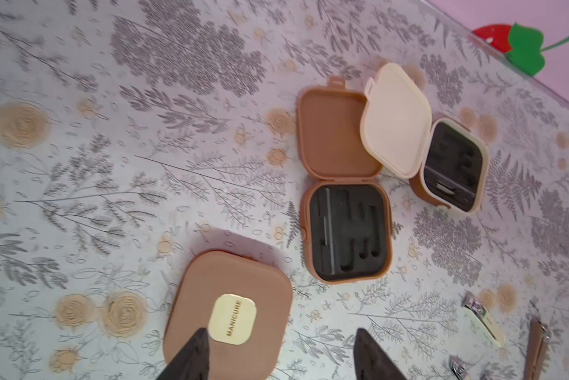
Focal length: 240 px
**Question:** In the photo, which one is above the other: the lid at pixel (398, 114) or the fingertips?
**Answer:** The lid at pixel (398, 114)

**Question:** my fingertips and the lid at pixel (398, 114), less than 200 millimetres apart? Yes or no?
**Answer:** No

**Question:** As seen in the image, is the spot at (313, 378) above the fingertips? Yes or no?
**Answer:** No

